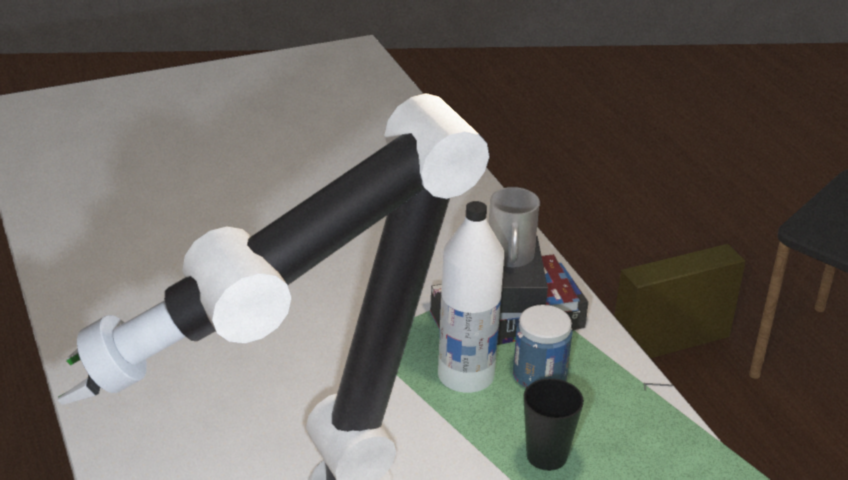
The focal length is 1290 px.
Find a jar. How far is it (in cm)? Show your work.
Position in the image: (542, 345)
Opposite edges: (515, 344), (569, 349)
Size in pixels = √((569 − 515)² + (349 − 344)²) = 54 px
Real size ≈ 8.2 cm
Depth = focal length × real size / size in pixels = 1290 × 8.2 / 54 = 195.9 cm
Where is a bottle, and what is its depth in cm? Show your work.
Position in the image: (470, 303)
Opposite edges: (441, 295), (500, 298)
Size in pixels = √((500 − 441)² + (298 − 295)²) = 59 px
Real size ≈ 8.6 cm
Depth = focal length × real size / size in pixels = 1290 × 8.6 / 59 = 188.0 cm
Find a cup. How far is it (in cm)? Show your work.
Position in the image: (550, 432)
Opposite edges: (553, 378), (553, 469)
Size in pixels = 469 − 378 = 91 px
Real size ≈ 12.8 cm
Depth = focal length × real size / size in pixels = 1290 × 12.8 / 91 = 181.5 cm
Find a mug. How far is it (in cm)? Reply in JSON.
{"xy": [515, 224], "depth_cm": 195.9}
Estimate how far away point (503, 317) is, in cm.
201.7
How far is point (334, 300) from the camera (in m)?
2.140
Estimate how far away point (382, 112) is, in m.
2.655
